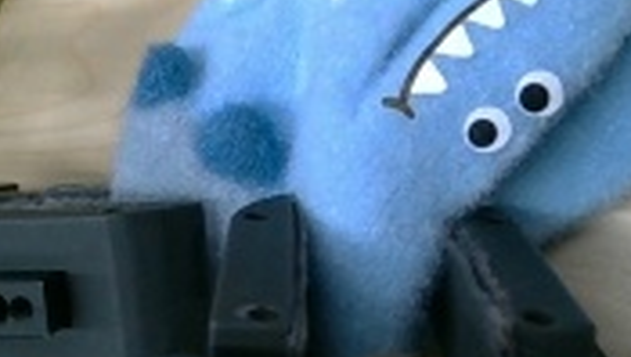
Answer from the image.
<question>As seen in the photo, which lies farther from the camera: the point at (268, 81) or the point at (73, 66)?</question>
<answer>the point at (73, 66)</answer>
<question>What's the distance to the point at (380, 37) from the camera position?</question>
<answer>approx. 10.8 cm</answer>
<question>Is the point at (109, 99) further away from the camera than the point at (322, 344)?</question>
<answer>yes</answer>
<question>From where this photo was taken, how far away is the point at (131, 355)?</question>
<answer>approx. 10.8 cm</answer>
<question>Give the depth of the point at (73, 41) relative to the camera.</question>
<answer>approx. 22.1 cm</answer>
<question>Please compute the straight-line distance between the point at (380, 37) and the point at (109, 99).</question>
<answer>approx. 10.9 cm</answer>
